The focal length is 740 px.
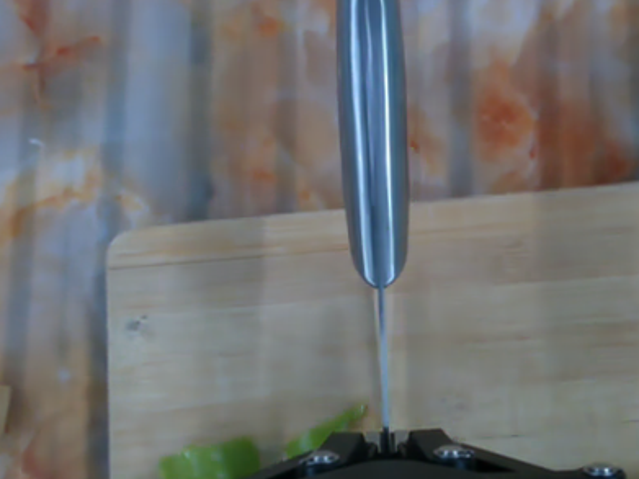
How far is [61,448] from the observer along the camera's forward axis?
0.336m

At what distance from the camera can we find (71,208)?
1.165 ft

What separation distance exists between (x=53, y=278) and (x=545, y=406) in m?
0.225

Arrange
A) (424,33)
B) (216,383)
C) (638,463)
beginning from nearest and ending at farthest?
(638,463)
(216,383)
(424,33)

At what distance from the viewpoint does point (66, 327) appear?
0.346 meters

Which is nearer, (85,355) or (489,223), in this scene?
(489,223)

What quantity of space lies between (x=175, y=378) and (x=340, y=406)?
70 mm

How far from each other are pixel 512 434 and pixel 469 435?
0.055 feet

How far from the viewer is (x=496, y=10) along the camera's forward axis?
1.103 feet

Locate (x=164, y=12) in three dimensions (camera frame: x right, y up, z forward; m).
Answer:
(-0.073, 0.108, 0.363)

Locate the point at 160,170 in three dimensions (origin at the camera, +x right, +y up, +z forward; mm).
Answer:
(-73, 32, 351)

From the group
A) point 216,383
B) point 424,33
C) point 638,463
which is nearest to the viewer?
point 638,463

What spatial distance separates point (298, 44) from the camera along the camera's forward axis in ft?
1.147

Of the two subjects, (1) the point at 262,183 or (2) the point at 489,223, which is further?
(1) the point at 262,183

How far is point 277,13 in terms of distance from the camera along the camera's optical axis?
1.161 feet

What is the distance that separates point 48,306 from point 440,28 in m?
0.219

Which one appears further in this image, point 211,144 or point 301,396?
point 211,144

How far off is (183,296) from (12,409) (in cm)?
9.6

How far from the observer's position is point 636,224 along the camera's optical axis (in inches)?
11.48

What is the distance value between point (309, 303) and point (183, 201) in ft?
0.265

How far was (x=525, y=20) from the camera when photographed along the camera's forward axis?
1.093 feet

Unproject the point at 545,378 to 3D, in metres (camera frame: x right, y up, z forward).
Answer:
(0.090, -0.056, 0.288)

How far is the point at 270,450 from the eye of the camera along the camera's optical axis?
0.993ft
